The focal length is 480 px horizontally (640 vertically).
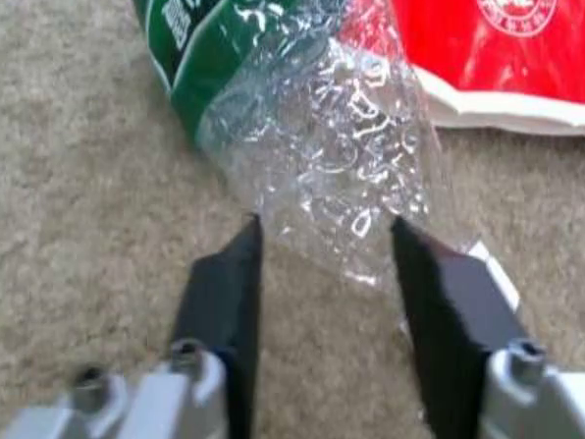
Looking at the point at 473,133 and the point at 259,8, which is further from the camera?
the point at 473,133

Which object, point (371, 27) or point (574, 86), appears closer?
point (371, 27)

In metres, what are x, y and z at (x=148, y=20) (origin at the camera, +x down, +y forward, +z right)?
(-0.049, 0.158, -0.047)

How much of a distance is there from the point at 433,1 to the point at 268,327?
128 mm

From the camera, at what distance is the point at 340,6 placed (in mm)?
150

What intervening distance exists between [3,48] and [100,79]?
0.113 ft

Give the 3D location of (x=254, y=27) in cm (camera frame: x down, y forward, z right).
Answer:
(-4.4, 14.9, -1.2)

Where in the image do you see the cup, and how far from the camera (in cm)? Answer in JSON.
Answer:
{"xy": [508, 15], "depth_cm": 20.8}

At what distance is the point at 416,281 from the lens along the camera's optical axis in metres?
0.113

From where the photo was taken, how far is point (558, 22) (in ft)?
0.691

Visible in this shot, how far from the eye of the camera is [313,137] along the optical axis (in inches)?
5.92

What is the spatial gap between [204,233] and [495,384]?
99 mm

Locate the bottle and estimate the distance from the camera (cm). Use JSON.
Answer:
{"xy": [279, 73], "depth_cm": 15.0}

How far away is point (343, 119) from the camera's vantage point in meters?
0.149

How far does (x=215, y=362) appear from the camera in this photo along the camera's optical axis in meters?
0.082

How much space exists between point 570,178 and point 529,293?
57mm

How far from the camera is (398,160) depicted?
0.150 metres

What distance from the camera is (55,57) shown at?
17.5 cm
